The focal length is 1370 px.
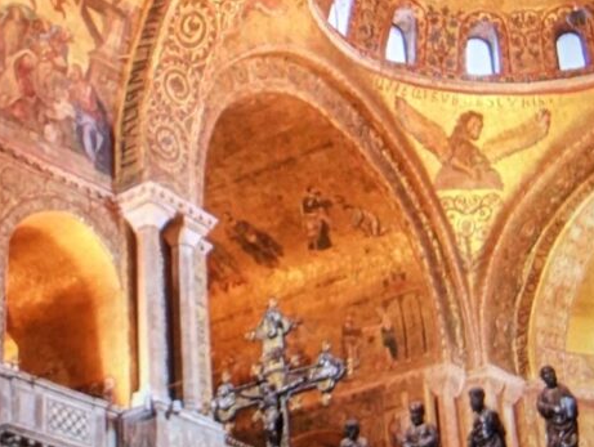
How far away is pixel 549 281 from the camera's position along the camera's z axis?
20.2 metres

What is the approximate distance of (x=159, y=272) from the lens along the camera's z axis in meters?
15.2

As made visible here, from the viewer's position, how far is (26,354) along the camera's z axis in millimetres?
16056

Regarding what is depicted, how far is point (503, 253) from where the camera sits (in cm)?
2002

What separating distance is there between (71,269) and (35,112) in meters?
1.83

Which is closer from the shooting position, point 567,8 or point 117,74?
point 117,74

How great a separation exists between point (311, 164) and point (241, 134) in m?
1.10

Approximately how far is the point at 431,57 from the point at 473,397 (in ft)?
39.3

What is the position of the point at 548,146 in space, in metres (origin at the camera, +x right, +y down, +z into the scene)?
(3.58, -1.11, 20.13)

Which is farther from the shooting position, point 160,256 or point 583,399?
point 583,399

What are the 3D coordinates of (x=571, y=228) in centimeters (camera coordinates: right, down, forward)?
(390, 8, 2007)

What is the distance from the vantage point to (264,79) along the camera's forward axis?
1785cm

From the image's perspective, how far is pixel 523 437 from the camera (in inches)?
771

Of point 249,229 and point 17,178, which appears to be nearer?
point 17,178

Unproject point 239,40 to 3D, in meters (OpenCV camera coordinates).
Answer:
(-0.73, -2.30, 17.28)

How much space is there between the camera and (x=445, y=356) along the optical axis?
19.5m

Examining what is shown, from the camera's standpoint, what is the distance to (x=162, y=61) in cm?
1593

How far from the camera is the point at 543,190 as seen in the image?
20.0m

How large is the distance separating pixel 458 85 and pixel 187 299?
6.74 meters

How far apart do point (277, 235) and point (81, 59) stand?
5.99 metres

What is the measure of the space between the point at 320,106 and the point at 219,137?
1.62 meters
